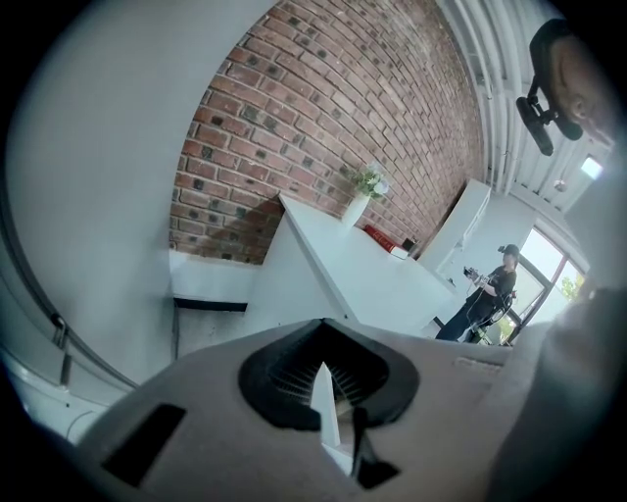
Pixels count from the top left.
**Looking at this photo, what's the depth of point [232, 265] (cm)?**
66.5

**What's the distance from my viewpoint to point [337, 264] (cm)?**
30.2

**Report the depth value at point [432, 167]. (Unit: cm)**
88.9

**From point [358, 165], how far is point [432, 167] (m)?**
0.749

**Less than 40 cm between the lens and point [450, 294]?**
No.

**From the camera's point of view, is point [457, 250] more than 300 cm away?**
No.

